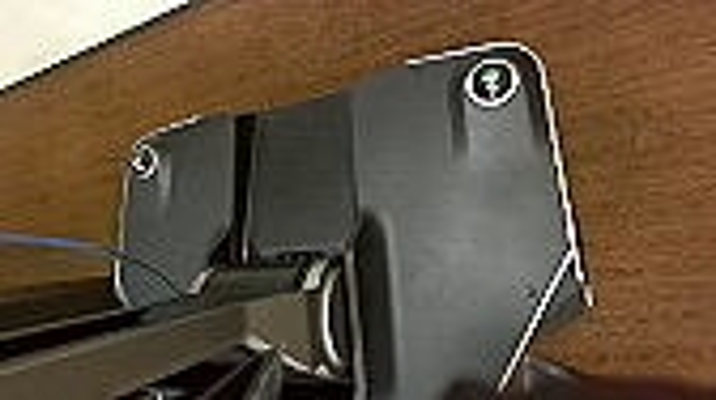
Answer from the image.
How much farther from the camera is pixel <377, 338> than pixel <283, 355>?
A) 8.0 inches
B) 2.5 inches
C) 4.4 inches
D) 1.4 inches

C

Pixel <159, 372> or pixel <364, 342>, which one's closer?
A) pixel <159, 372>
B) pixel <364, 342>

A

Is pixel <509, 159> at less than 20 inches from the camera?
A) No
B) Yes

B

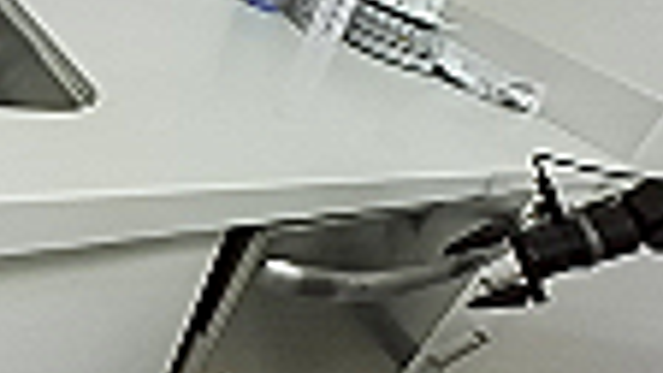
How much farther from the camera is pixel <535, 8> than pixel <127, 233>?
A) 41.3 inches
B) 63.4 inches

A

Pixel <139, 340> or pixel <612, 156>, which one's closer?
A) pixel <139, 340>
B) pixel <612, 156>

A

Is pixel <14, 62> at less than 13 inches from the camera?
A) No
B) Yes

A

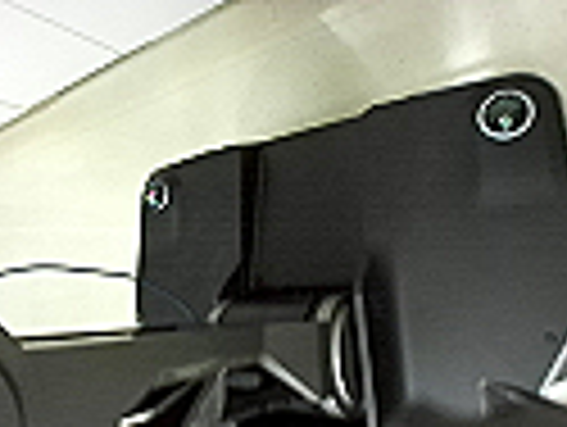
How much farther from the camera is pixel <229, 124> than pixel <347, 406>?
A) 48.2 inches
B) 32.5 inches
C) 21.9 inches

C

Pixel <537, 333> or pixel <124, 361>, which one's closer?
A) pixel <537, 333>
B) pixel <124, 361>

B

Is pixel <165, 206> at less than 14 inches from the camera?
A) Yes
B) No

B

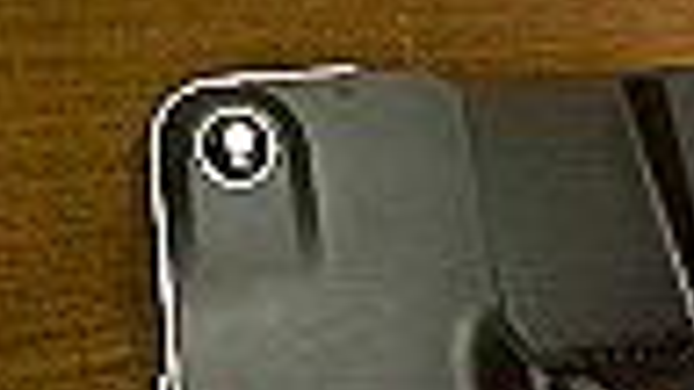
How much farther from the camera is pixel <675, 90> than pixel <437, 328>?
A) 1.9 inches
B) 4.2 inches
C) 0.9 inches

B

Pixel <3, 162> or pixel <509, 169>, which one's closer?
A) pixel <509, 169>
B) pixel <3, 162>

A

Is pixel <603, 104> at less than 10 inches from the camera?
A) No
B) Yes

A

